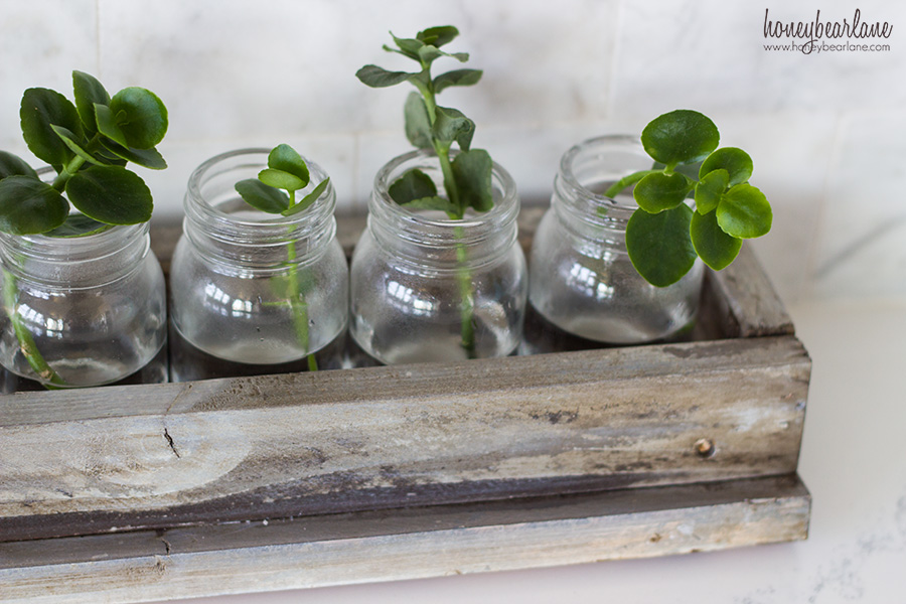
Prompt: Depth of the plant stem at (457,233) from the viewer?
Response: About 24.3 in.

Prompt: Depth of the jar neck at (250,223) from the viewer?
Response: About 23.8 in.

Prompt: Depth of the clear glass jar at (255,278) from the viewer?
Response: About 24.5 in.

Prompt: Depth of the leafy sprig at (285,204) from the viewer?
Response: About 24.7 in.

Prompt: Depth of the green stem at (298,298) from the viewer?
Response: About 24.8 in.

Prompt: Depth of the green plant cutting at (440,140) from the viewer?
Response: About 24.5 in.

